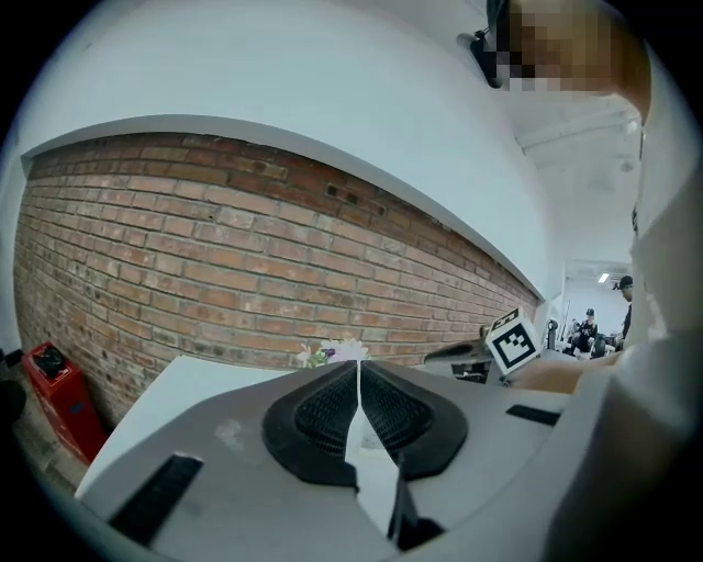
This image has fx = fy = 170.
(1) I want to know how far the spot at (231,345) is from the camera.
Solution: 43.2 centimetres from the camera.
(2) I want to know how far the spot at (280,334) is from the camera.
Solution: 49.1 centimetres from the camera.
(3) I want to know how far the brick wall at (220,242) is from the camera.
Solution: 40.1 centimetres from the camera.
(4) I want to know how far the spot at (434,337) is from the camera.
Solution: 76.2 centimetres from the camera.
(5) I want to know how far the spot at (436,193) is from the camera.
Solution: 50.6 centimetres from the camera.
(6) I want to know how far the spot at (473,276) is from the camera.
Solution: 85.6 centimetres from the camera.
